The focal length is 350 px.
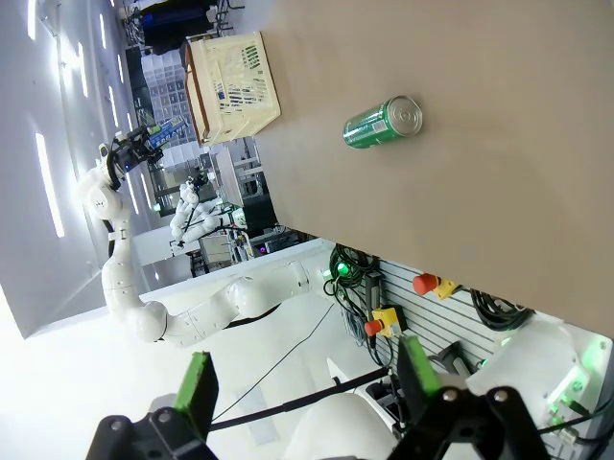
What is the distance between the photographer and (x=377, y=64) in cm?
44.5

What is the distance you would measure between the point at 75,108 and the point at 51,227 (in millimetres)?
1920

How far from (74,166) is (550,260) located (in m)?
4.15

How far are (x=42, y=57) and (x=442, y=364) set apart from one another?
169.81 inches

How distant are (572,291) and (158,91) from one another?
20.100ft

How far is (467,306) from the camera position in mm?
627

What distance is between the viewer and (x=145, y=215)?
214.33 inches

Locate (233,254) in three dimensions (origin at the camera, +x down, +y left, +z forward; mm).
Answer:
(186, 755, 3632)

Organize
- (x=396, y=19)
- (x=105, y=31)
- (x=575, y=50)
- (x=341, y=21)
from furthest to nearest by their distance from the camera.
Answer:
(x=105, y=31) > (x=341, y=21) > (x=396, y=19) > (x=575, y=50)

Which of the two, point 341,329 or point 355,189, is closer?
point 355,189

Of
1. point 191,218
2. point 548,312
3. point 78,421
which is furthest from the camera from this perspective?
point 191,218

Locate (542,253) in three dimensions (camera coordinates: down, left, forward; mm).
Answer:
(17, -239, 292)

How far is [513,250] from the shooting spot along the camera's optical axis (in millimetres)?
329

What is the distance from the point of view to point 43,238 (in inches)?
90.83

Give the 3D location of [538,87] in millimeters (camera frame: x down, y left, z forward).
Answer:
(-131, -205, 236)

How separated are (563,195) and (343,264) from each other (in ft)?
2.72

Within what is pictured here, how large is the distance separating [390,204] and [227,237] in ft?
10.24

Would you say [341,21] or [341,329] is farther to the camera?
[341,329]

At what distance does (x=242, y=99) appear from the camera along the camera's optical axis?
2.773ft

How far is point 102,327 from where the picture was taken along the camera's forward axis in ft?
5.56

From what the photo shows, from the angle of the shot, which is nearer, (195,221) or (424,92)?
(424,92)

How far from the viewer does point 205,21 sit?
11.254 ft

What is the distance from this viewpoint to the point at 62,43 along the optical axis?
3.16 m
